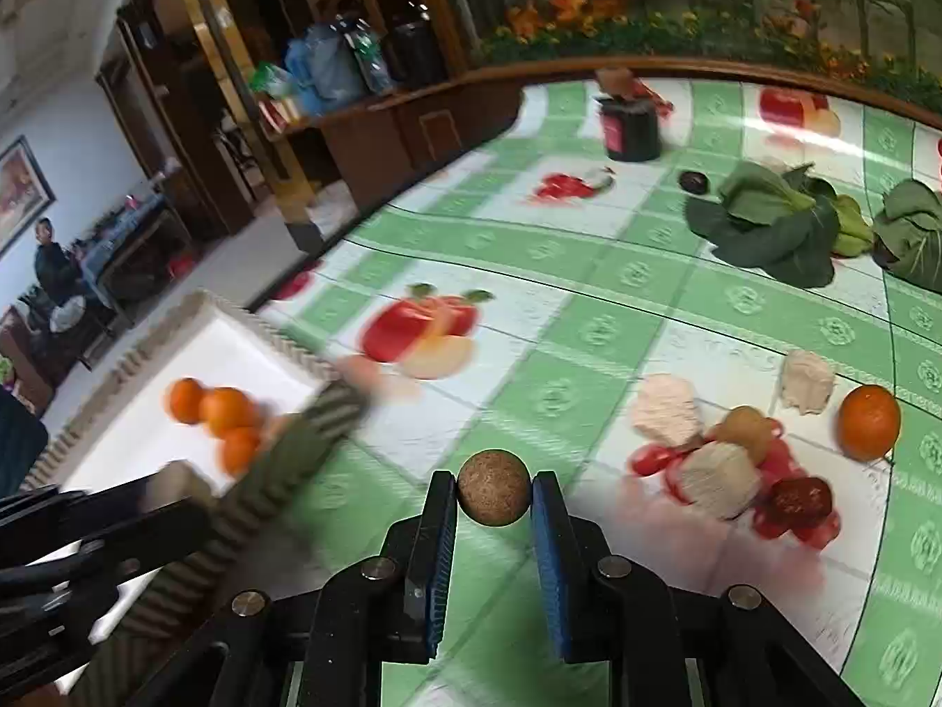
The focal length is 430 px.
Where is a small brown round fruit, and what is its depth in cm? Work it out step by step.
Position in the image: (495, 490)
Edges: (493, 449), (493, 525)
Size in pixels = 525 - 449 = 76 px
Real size ≈ 2.2 cm
Depth = focal length * real size / size in pixels = 430 * 2.2 / 76 = 12.4 cm
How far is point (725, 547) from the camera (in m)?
0.134
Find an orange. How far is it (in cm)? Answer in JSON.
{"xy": [186, 393], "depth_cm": 24.0}
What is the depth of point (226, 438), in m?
0.202
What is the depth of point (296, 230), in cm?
218.0
